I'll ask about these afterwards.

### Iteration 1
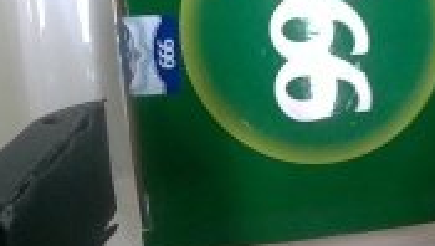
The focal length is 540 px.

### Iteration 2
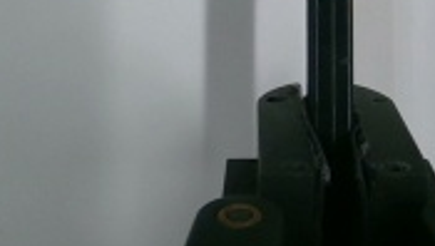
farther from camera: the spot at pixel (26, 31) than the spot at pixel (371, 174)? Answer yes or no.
Yes.
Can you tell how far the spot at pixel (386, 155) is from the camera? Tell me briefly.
Roughly 8.0 centimetres from the viewpoint.
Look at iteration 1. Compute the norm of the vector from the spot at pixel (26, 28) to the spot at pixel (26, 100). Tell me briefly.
It's about 2.3 centimetres.
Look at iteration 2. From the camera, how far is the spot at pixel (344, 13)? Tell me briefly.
The spot at pixel (344, 13) sits about 8.7 centimetres away.
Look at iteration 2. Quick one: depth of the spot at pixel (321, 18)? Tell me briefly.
Estimated at 8.8 centimetres.
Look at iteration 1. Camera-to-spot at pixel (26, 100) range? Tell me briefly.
Looks like 18.4 centimetres.
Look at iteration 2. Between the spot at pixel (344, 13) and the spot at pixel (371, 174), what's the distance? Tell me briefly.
Just about 2.8 centimetres.
